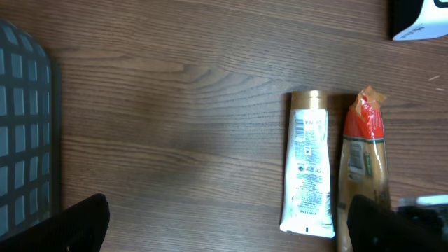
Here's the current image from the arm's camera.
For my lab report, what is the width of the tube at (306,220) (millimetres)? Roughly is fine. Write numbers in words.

fifty-eight millimetres

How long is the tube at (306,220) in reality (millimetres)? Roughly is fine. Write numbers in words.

two hundred four millimetres

